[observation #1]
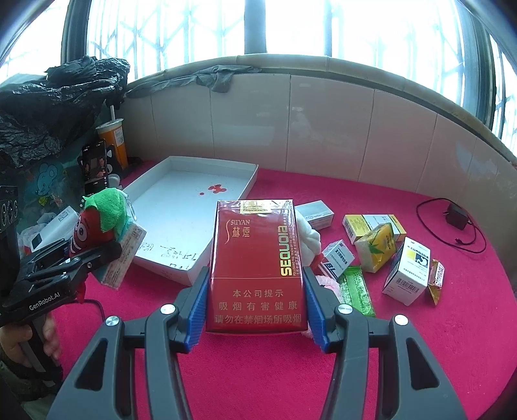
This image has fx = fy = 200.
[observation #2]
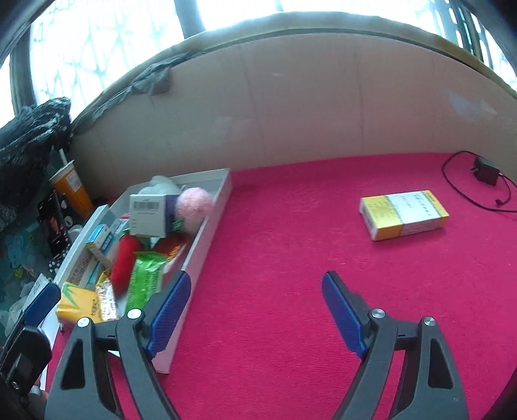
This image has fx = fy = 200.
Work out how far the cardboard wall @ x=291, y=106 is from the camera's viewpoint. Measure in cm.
around 31.8 cm
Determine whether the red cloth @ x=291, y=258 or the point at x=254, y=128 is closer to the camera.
the red cloth @ x=291, y=258
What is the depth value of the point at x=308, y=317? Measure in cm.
around 15.9 cm
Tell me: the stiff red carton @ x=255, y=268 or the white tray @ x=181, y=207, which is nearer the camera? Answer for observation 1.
the stiff red carton
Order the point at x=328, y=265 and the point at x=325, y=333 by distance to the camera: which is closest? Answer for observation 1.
the point at x=325, y=333
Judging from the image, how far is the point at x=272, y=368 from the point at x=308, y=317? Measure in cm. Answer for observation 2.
around 5.6 cm
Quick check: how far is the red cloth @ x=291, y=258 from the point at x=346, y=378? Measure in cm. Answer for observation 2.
around 13.8 cm
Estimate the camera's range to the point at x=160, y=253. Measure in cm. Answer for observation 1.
around 28.6 cm
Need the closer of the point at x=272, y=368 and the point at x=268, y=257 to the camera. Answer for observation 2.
the point at x=272, y=368
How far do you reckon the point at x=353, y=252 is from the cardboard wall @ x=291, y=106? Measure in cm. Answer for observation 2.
around 27.4 cm
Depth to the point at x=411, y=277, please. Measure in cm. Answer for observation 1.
around 18.7 cm
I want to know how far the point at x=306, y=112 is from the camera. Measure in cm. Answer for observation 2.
around 32.2 cm
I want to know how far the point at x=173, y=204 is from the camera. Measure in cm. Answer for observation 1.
around 38.7 cm
